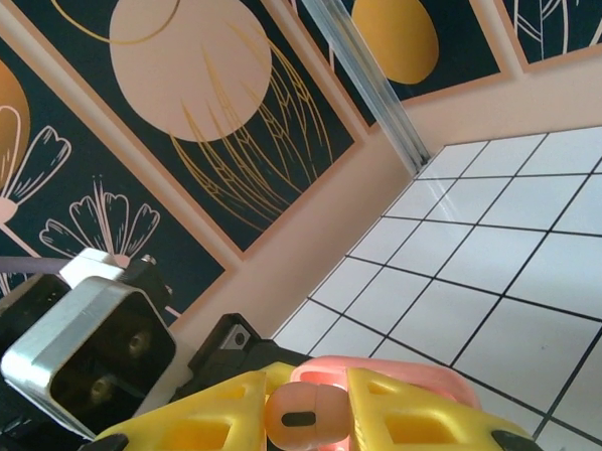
**Question:** Give the depth of the tiny salmon-pink stemmed plastic earbud relative to the camera. (Unit: centimetres) Tell me briefly.
**Answer:** It's roughly 8.6 cm from the lens.

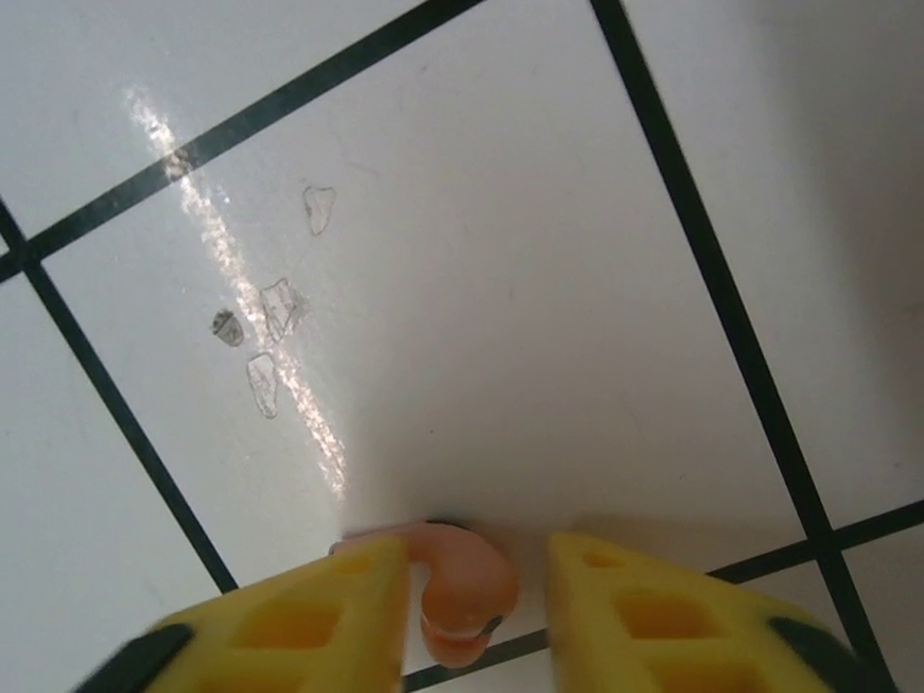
**Question:** Give the depth of the tiny salmon-pink stemmed plastic earbud relative to the camera. (Unit: centimetres) Tell me briefly.
**Answer:** It's roughly 9.3 cm from the lens.

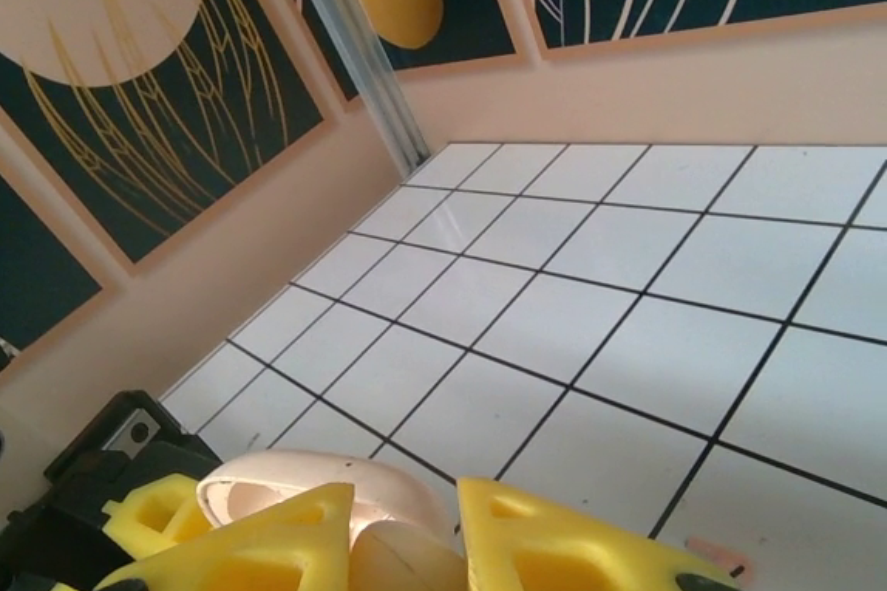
**Question:** Give the depth of the white tile near 679,361 relative to the camera. (Unit: centimetres) Tell me briefly.
**Answer:** It's roughly 39.9 cm from the lens.

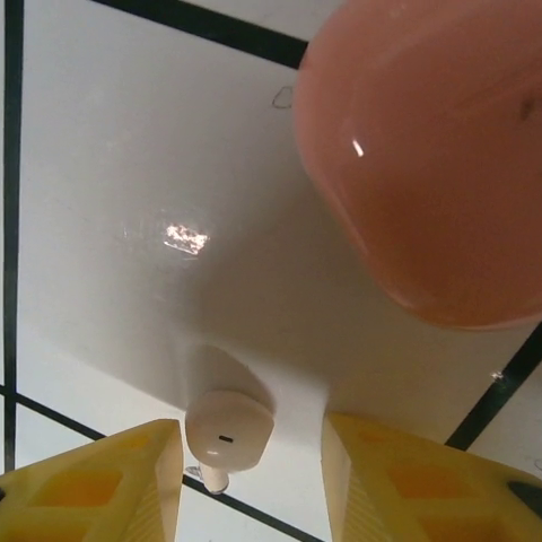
**Question:** Give the depth of the pale beige earbud relative to the camera. (Unit: centimetres) Tell me briefly.
**Answer:** It's roughly 8.6 cm from the lens.

